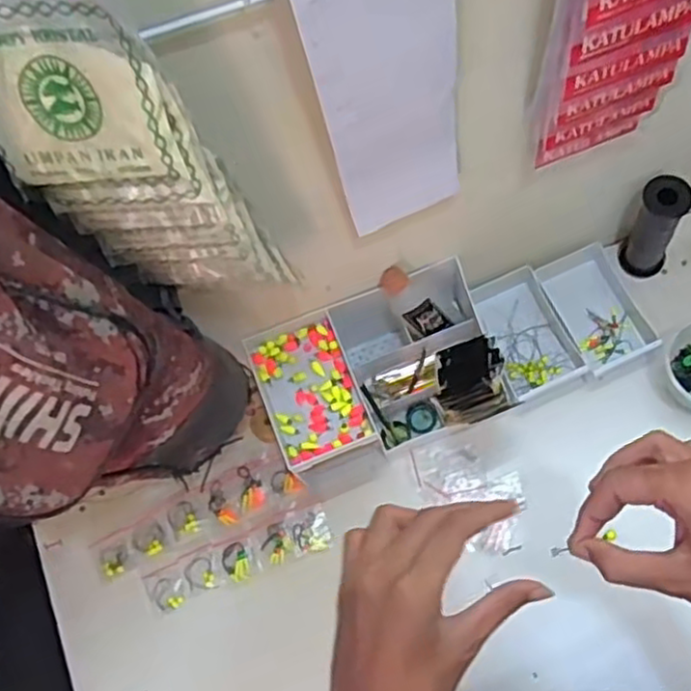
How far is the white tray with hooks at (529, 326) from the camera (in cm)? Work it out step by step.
Endpoints: (502, 275), (551, 390)
Actual size ≈ 13.8 cm
Apparent size = sqrt((551 - 502)^2 + (390 - 275)^2) = 125 px
Focal length ≈ 700 px
Depth = focal length * actual size / apparent size = 700 * 13.8 / 125 = 77.3 cm
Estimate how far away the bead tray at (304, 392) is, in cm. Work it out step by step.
Endpoints: (281, 326), (335, 456)
Actual size ≈ 13.8 cm
Apparent size = sqrt((335 - 281)^2 + (456 - 326)^2) = 141 px
Depth = focal length * actual size / apparent size = 700 * 13.8 / 141 = 68.5 cm
